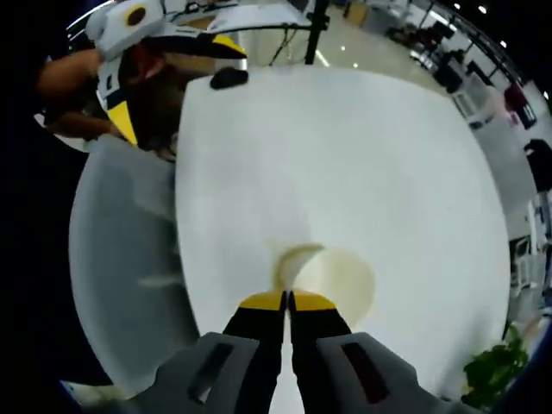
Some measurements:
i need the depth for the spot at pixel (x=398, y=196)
31.4cm.

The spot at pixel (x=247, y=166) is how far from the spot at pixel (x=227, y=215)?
9.2cm.

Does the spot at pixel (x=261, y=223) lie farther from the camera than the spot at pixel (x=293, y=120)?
No.

